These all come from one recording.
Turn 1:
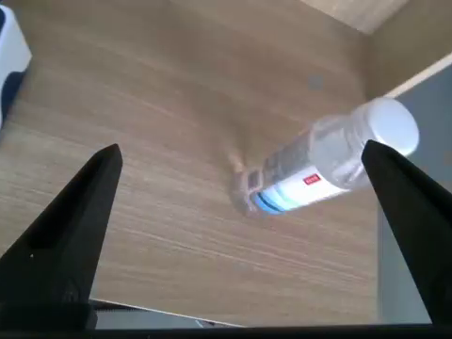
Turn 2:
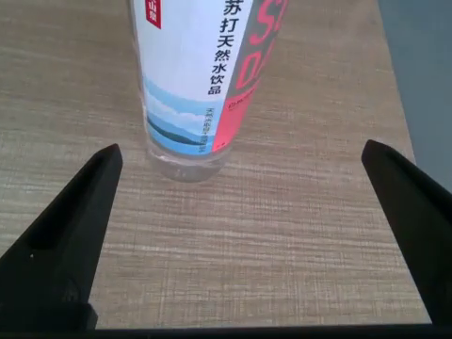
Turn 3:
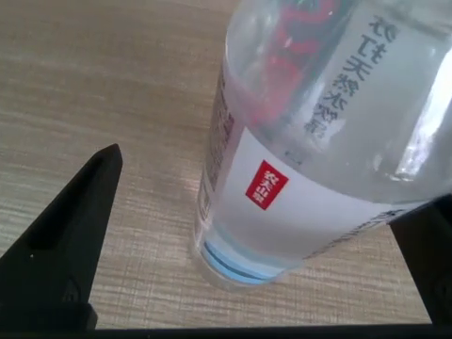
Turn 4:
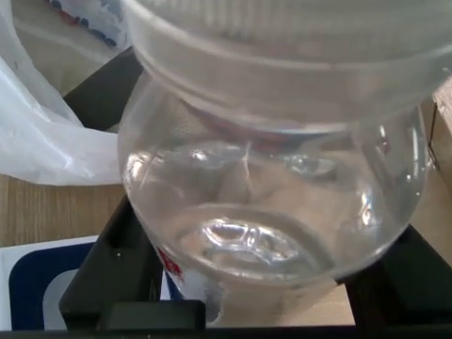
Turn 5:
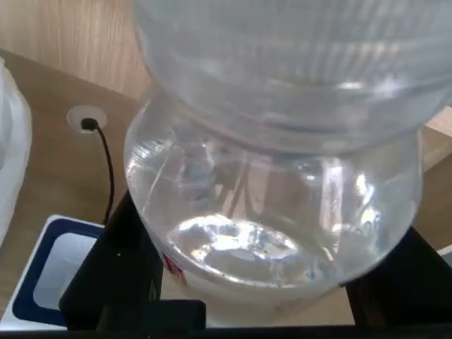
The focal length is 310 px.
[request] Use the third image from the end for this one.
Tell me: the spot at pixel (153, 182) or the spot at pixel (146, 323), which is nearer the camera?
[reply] the spot at pixel (146, 323)
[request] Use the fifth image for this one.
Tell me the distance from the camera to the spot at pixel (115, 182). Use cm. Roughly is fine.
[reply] 38 cm
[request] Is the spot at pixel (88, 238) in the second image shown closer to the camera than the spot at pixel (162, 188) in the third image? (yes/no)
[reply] yes
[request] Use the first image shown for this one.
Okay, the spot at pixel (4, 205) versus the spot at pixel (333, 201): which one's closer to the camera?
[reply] the spot at pixel (4, 205)
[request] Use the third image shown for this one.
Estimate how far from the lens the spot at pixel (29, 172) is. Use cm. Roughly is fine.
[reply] 20 cm
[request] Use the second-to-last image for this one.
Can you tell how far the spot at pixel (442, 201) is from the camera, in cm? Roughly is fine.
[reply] 27 cm
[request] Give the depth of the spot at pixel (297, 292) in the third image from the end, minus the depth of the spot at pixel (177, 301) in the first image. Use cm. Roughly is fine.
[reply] -8 cm
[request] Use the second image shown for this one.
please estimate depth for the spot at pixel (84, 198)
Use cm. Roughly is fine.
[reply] 9 cm
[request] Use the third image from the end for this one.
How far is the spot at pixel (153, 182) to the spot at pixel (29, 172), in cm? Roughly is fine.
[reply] 8 cm
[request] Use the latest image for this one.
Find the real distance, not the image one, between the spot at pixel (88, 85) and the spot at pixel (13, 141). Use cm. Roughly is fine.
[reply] 20 cm
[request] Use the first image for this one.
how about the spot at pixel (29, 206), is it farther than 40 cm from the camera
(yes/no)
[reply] no
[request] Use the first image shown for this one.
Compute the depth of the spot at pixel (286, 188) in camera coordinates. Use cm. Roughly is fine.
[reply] 25 cm
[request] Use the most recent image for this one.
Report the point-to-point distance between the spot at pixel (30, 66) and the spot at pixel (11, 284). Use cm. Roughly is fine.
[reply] 31 cm
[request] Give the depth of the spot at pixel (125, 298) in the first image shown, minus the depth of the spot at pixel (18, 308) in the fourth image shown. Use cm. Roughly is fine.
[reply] 15 cm
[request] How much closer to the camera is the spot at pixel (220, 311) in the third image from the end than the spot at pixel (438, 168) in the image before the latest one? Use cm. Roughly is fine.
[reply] 9 cm
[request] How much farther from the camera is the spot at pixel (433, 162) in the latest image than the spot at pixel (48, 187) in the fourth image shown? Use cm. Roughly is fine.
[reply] 30 cm
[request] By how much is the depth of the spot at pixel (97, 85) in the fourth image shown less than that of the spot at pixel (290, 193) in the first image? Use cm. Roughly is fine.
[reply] 7 cm
